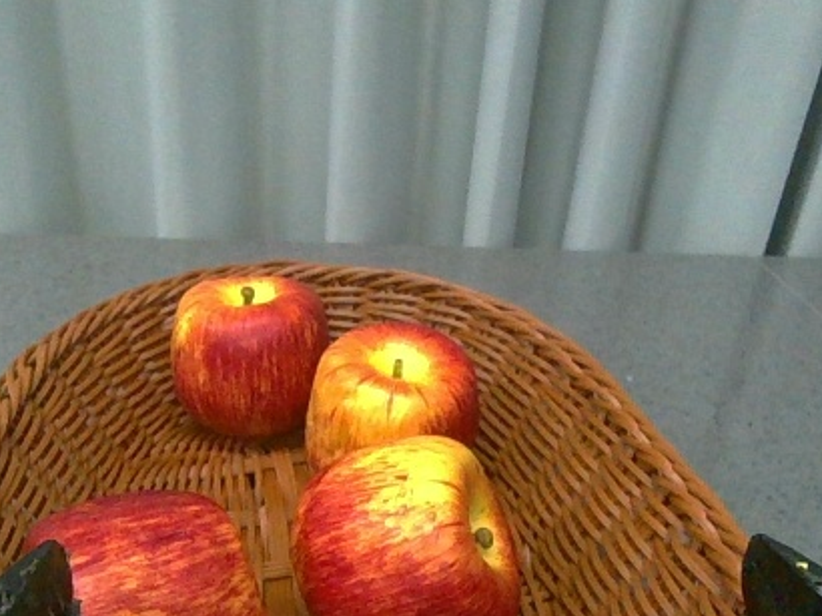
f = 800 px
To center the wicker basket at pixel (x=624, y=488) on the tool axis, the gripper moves 95 mm right and 98 mm down.
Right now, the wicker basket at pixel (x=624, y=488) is 195 mm from the gripper tips.
